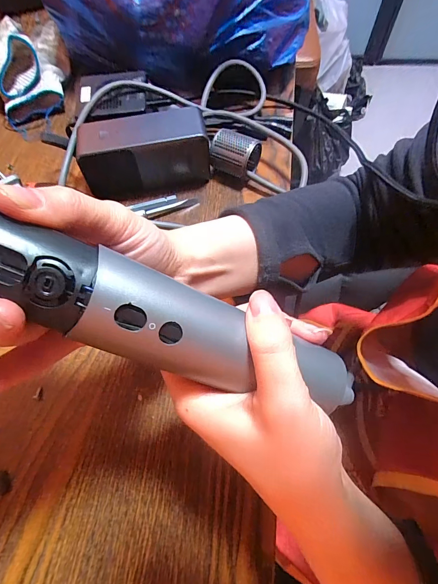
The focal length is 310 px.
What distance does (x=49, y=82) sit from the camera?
1.380ft

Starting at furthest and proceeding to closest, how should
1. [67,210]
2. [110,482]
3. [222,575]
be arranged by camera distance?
[110,482], [222,575], [67,210]

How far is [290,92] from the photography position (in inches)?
17.46

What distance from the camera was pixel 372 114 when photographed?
5.040 feet

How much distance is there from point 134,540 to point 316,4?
5.447ft

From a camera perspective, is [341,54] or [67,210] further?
[341,54]

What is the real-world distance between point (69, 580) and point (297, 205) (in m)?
0.305

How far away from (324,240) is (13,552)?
12.49 inches

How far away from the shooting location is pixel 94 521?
0.631 feet

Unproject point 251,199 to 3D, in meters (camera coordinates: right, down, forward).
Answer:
(0.033, -0.097, 0.353)

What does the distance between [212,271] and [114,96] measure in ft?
0.895

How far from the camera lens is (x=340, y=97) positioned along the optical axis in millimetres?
1327

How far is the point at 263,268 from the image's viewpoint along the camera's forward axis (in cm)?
21.9

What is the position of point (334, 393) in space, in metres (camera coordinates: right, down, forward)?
(0.057, 0.052, 0.152)

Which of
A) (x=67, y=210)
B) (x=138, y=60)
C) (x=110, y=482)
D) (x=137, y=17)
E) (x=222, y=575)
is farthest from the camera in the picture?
(x=138, y=60)

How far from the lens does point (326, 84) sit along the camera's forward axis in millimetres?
1384

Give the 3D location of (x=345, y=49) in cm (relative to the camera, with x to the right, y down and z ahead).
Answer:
(48.1, -91.5, 134.3)

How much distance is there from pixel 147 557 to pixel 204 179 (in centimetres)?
34.7

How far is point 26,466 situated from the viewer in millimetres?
210

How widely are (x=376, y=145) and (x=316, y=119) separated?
55.2 cm

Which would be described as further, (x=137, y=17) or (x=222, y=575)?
(x=137, y=17)

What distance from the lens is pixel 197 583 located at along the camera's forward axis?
17.8 centimetres

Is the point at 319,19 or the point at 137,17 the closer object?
the point at 137,17
